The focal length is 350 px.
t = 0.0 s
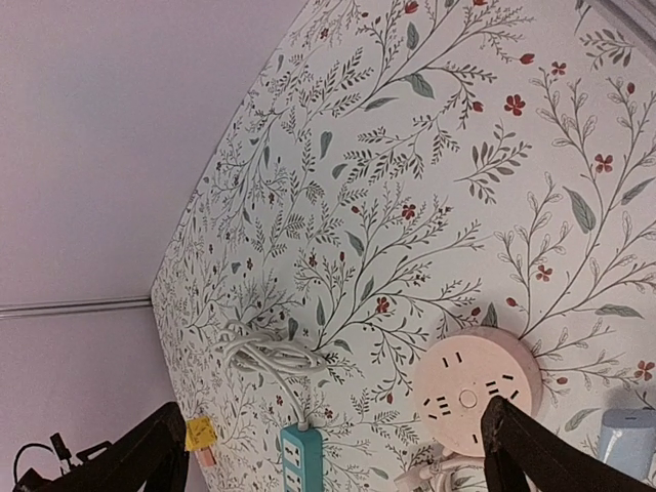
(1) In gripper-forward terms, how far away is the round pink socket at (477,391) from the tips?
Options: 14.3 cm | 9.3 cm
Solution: 9.3 cm
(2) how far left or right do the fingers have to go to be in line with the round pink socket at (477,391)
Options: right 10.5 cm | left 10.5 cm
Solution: right 10.5 cm
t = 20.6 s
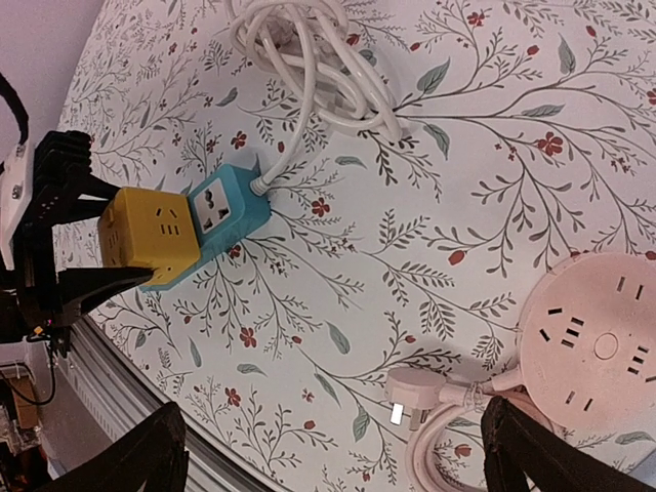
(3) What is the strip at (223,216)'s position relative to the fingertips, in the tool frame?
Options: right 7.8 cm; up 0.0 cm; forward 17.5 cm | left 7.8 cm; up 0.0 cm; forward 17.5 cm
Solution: left 7.8 cm; up 0.0 cm; forward 17.5 cm
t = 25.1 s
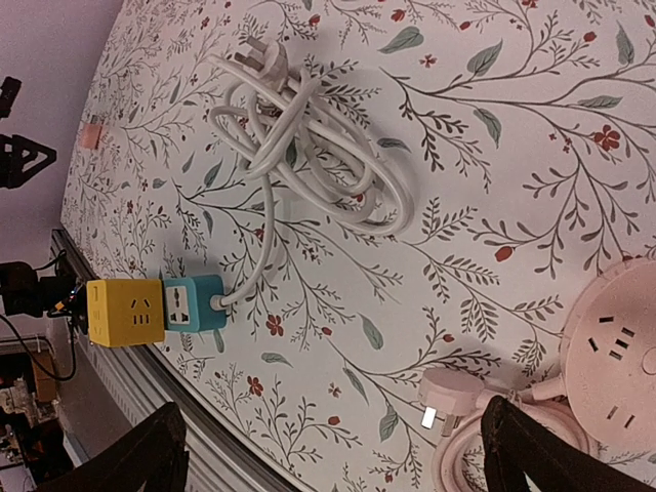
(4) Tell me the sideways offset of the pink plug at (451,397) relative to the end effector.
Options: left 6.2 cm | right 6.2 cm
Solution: right 6.2 cm
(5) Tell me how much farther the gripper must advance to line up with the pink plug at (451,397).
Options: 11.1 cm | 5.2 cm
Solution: 5.2 cm
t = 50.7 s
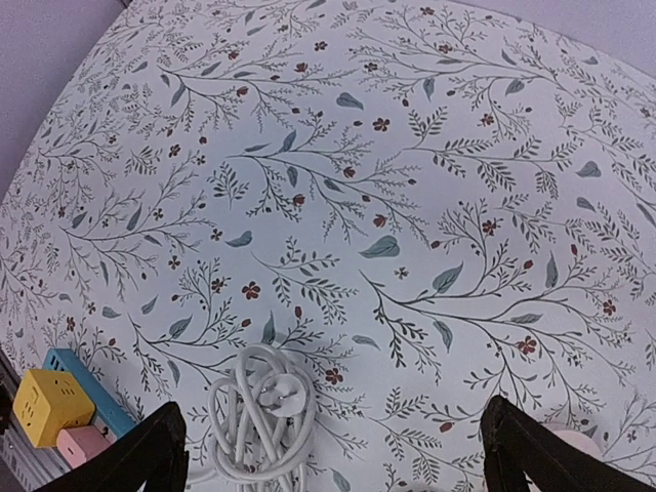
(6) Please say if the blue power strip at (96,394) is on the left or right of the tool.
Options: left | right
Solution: left
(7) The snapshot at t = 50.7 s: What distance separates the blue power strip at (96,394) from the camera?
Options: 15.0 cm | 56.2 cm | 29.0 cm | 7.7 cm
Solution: 29.0 cm
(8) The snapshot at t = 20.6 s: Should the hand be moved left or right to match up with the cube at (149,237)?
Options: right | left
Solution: left
